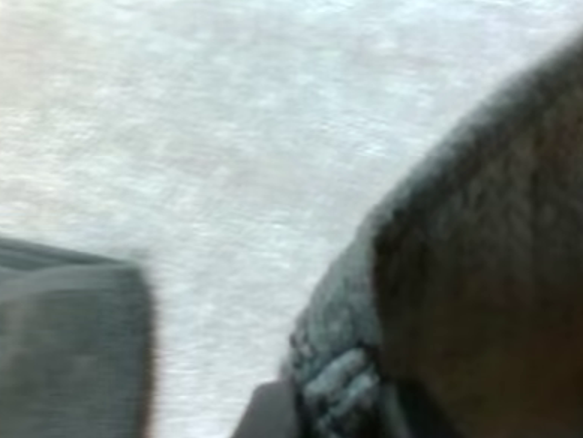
Prompt: Estimate depth: point (391, 53). Answer in inches. Just the number.
Response: 11.1

Prompt: What's the distance from my viewpoint to point (114, 123)? Answer in inches. Just the number.
Response: 13.3

Prompt: In this picture, how far from the camera is point (198, 143)? Answer in inches. Just the number.
Response: 12.4

Prompt: I'd like the distance from the camera to point (32, 410). Answer in inches. Just the number.
Response: 12.2

